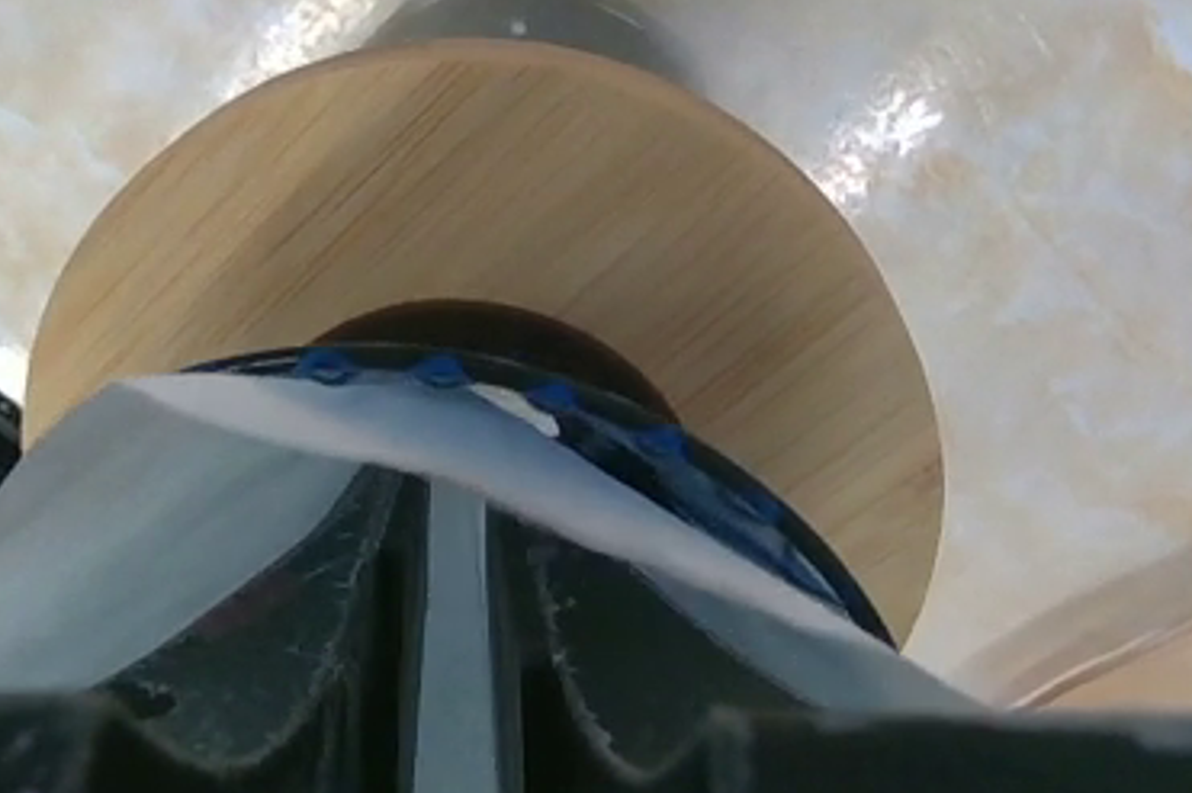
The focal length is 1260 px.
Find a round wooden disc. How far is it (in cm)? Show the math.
Position in the image: (547, 181)
Edge pixels: (112, 202), (924, 385)
Size in pixels = √((924 - 112)² + (385 - 202)²) = 832 px
Physical size ≈ 10.1 cm
Depth = focal length × physical size / size in pixels = 1260 × 10.1 / 832 = 15.3 cm
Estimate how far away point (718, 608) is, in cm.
9.2
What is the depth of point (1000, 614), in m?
0.327
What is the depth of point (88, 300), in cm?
15.9
